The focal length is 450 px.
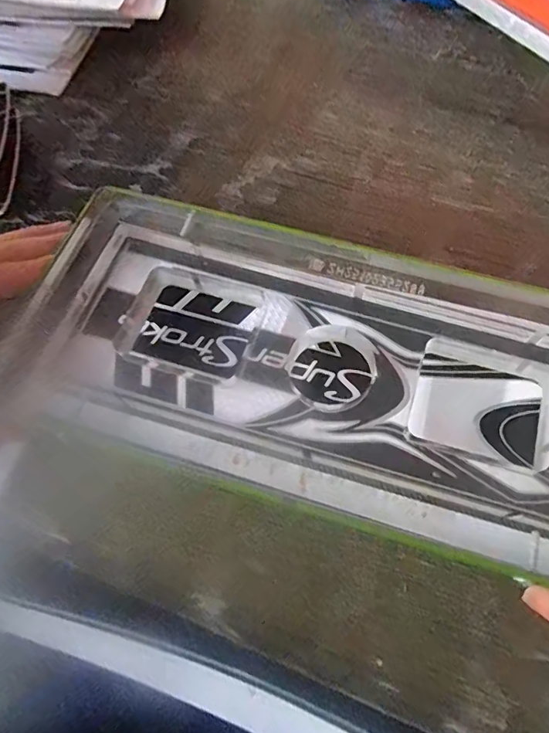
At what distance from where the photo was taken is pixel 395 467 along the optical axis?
0.199m

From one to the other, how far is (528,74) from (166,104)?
0.252 metres

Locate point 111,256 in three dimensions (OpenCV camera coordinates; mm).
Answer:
(-85, -58, 253)

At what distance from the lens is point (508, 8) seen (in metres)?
0.255

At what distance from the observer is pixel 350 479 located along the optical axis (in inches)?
7.87

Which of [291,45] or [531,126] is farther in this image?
[291,45]

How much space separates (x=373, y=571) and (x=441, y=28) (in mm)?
368

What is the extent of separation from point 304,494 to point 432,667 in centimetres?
8.7

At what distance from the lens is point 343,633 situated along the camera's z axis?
0.183 metres

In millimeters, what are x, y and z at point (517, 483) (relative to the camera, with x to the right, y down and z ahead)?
(109, 52, 187)

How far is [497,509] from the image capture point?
0.185 meters

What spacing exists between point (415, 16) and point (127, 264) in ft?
0.936

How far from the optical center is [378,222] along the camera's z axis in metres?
0.268

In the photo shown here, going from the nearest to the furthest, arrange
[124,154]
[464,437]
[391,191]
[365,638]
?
[365,638], [464,437], [391,191], [124,154]

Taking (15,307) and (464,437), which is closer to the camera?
(464,437)

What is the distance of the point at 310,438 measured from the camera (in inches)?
8.16

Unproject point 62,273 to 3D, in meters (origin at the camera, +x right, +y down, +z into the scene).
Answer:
(-0.108, -0.048, 0.249)

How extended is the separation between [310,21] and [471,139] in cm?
16.3

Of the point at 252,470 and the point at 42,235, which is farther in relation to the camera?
the point at 42,235

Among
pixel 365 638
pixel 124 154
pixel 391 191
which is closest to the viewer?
pixel 365 638

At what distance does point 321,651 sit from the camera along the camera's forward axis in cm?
18.1

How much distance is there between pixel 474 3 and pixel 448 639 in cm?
34.8

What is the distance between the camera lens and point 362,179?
281mm
